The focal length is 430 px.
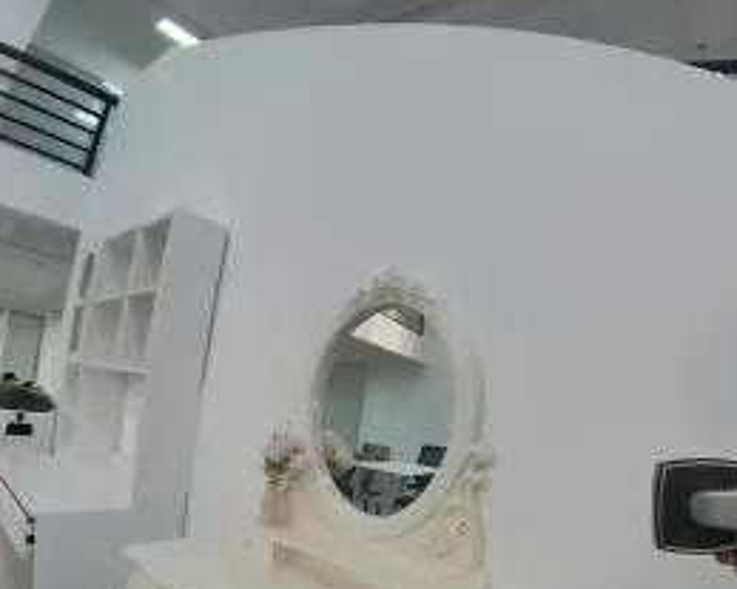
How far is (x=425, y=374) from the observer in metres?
1.094

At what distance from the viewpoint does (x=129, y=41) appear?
456.1 centimetres

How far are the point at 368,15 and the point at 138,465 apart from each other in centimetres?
498.7

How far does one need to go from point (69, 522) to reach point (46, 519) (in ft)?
0.269

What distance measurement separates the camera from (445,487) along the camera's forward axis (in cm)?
92.9

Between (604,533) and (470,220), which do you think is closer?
(604,533)

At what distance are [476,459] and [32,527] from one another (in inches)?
54.64

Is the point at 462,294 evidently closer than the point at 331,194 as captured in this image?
Yes

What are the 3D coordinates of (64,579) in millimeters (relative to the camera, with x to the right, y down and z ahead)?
(-1049, 915, 1045)

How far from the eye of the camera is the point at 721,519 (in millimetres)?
216

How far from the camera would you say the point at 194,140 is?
2.336 m

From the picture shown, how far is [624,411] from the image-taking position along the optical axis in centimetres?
81.8

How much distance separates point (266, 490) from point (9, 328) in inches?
231.14

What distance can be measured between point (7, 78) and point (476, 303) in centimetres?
430.8

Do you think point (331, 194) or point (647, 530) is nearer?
point (647, 530)

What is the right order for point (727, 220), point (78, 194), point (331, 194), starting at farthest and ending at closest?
point (78, 194) > point (331, 194) > point (727, 220)

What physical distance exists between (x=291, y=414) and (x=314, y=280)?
1.491 feet

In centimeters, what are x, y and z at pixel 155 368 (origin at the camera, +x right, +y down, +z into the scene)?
(-79.2, 25.0, 147.3)

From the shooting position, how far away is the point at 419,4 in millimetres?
4433

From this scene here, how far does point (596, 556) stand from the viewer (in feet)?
2.423

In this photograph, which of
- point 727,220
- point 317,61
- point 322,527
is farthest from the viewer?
point 317,61

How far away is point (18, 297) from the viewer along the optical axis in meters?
4.855

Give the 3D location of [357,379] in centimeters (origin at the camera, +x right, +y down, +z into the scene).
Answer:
(-3.2, 24.2, 121.2)
